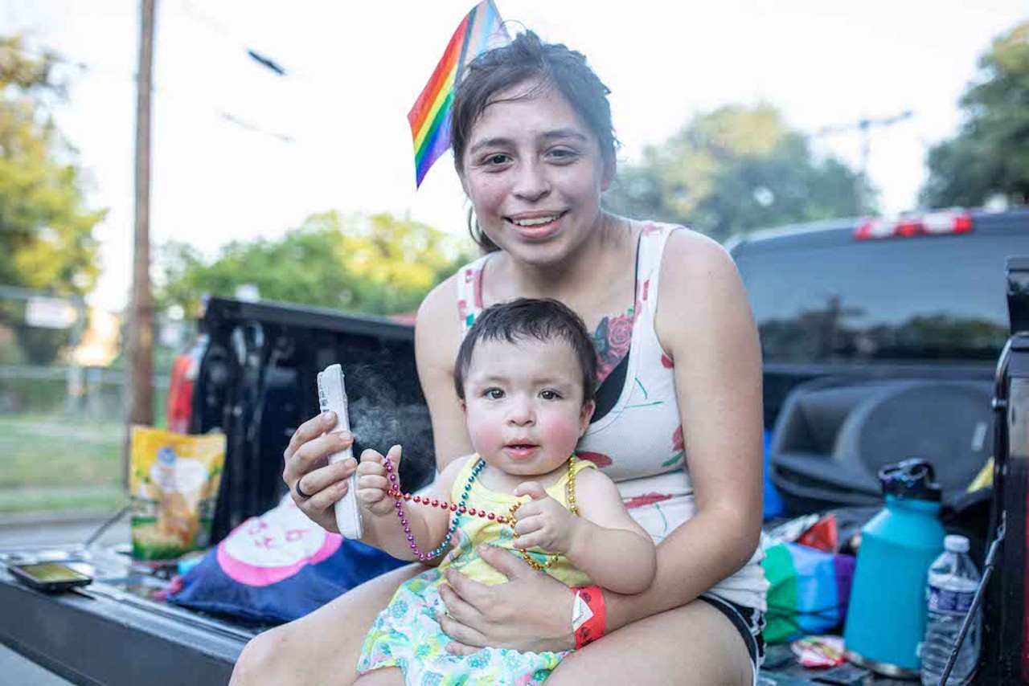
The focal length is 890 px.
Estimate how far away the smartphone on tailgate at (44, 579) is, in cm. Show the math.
Endpoints: (14, 577), (91, 577)
Real size ≈ 19.3 cm
Size in pixels = 91 − 14 = 77 px
Depth = focal length × real size / size in pixels = 890 × 19.3 / 77 = 223.1 cm
